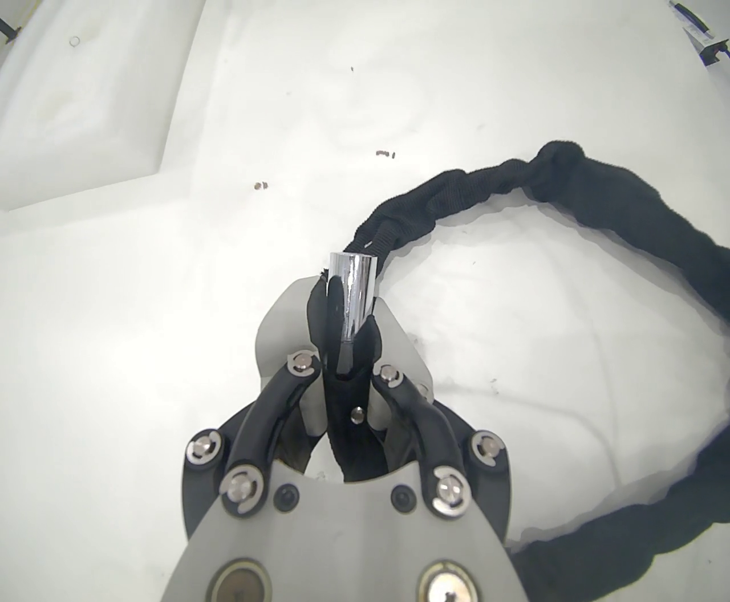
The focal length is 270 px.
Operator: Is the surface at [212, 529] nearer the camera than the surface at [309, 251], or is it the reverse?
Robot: surface at [212, 529]
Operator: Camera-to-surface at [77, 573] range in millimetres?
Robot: 140
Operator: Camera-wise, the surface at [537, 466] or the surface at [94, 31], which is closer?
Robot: surface at [537, 466]
